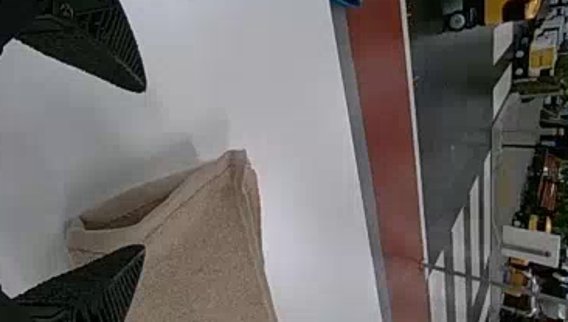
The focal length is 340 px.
I wonder if pixel (258, 87) is further away from the camera than pixel (422, 115). True or false? Answer: false
how much further back is pixel (306, 297) compared to pixel (252, 45)
[mm] Answer: 106 millimetres
Quick one: pixel (228, 41) nearer the lens than pixel (407, 297)? True or false? Answer: true
Range to pixel (464, 126)? [mm] Answer: 4460 millimetres
